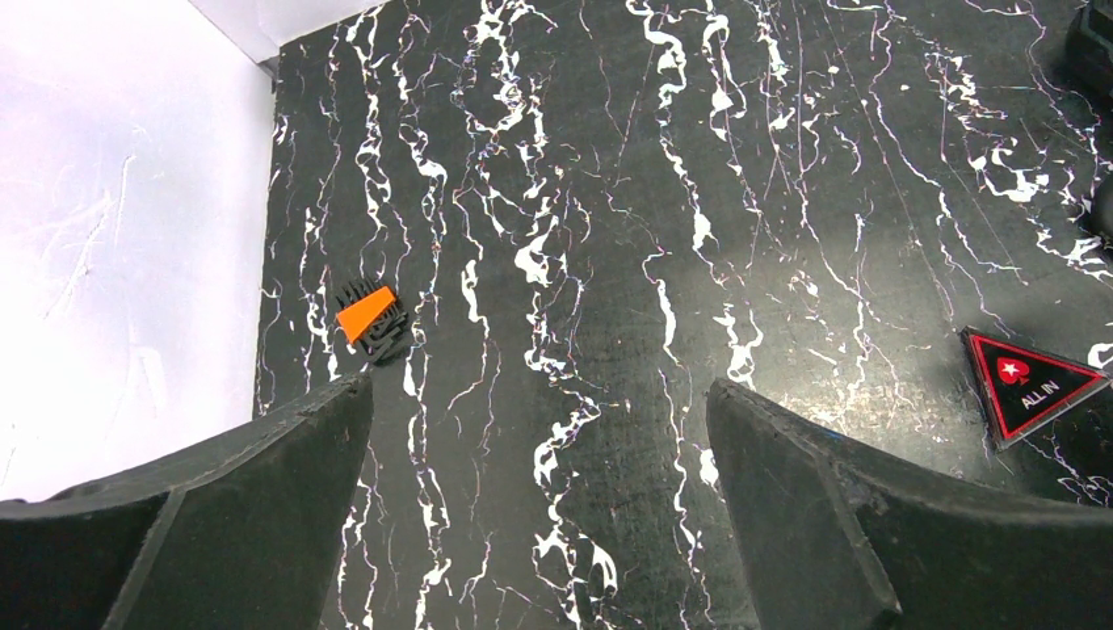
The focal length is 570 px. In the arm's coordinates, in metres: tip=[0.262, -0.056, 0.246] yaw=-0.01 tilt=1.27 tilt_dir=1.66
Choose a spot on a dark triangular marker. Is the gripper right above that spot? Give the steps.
Dark triangular marker: pixel (1033, 383)
Where the gripper would land: (652, 478)
Error right in the picture ≈ 0.210 m
Error up in the picture ≈ 0.040 m
Picture right, in the arm's axes = (cos(yaw), sin(yaw)) = (cos(-0.01), sin(-0.01)) = (1.000, -0.010)
Picture up, in the arm's axes = (-sin(yaw), cos(yaw)) = (0.010, 1.000)
Move = error right × picture right + error up × picture up = 0.210 × (1.000, -0.010) + 0.040 × (0.010, 1.000) = (0.210, 0.038) m
New position = tip + move = (0.262, -0.056) + (0.210, 0.038) = (0.472, -0.018) m
Distance to move = √(0.210² + 0.038²) = 0.213 m
Lined up (within 0.02 m)? 0.213 ≥ 0.02, so no
